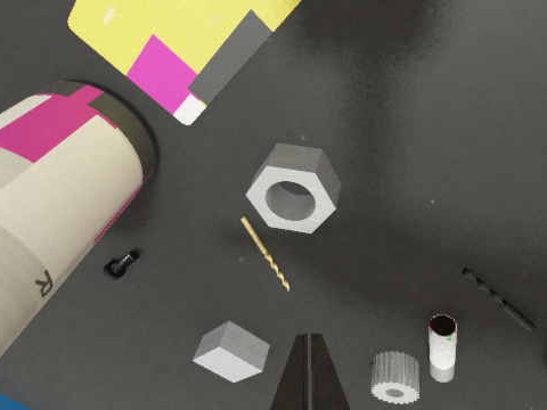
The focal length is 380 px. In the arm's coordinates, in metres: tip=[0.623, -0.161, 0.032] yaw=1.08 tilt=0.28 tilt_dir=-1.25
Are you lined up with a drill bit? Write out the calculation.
Drill bit: at (263, 248)
Where the gripper would land: (338, 197)
Error right in the picture ≈ -0.037 m
Error up in the picture ≈ -0.038 m
Picture right, in the arm's axes = (cos(yaw), sin(yaw)) = (cos(1.08), sin(1.08)) = (0.471, 0.882)
Picture up, in the arm's axes = (-sin(yaw), cos(yaw)) = (-0.882, 0.471)
Move = error right × picture right + error up × picture up = -0.037 × (0.471, 0.882) + (-0.038) × (-0.882, 0.471) = (0.016, -0.051) m
New position = tip + move = (0.623, -0.161) + (0.016, -0.051) = (0.639, -0.212) m
Distance to move = √(0.016² + (-0.051)²) = 0.053 m
Lined up (within 0.02 m)? 0.053 ≥ 0.02, so no
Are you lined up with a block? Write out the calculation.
Block: at (231, 352)
Where the gripper would land: (338, 197)
Error right in the picture ≈ -0.061 m
Error up in the picture ≈ -0.123 m
Picture right, in the arm's axes = (cos(yaw), sin(yaw)) = (cos(1.08), sin(1.08)) = (0.471, 0.882)
Picture up, in the arm's axes = (-sin(yaw), cos(yaw)) = (-0.882, 0.471)
Move = error right × picture right + error up × picture up = -0.061 × (0.471, 0.882) + (-0.123) × (-0.882, 0.471) = (0.080, -0.112) m
New position = tip + move = (0.623, -0.161) + (0.080, -0.112) = (0.703, -0.273) m
Distance to move = √(0.080² + (-0.112)²) = 0.138 m
Lined up (within 0.02 m)? 0.138 ≥ 0.02, so no
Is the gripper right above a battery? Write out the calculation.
Battery: at (442, 347)
Where the gripper would land: (338, 197)
Error right in the picture ≈ 0.063 m
Error up in the picture ≈ -0.086 m
Picture right, in the arm's axes = (cos(yaw), sin(yaw)) = (cos(1.08), sin(1.08)) = (0.471, 0.882)
Picture up, in the arm's axes = (-sin(yaw), cos(yaw)) = (-0.882, 0.471)
Move = error right × picture right + error up × picture up = 0.063 × (0.471, 0.882) + (-0.086) × (-0.882, 0.471) = (0.106, 0.015) m
New position = tip + move = (0.623, -0.161) + (0.106, 0.015) = (0.729, -0.146) m
Distance to move = √(0.106² + 0.015²) = 0.107 m
Lined up (within 0.02 m)? 0.107 ≥ 0.02, so no
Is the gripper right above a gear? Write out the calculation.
Gear: at (396, 377)
Where the gripper would land: (338, 197)
Error right in the picture ≈ 0.043 m
Error up in the picture ≈ -0.122 m
Picture right, in the arm's axes = (cos(yaw), sin(yaw)) = (cos(1.08), sin(1.08)) = (0.471, 0.882)
Picture up, in the arm's axes = (-sin(yaw), cos(yaw)) = (-0.882, 0.471)
Move = error right × picture right + error up × picture up = 0.043 × (0.471, 0.882) + (-0.122) × (-0.882, 0.471) = (0.128, -0.020) m
New position = tip + move = (0.623, -0.161) + (0.128, -0.020) = (0.751, -0.181) m
Distance to move = √(0.128² + (-0.020)²) = 0.130 m
Lined up (within 0.02 m)? 0.130 ≥ 0.02, so no
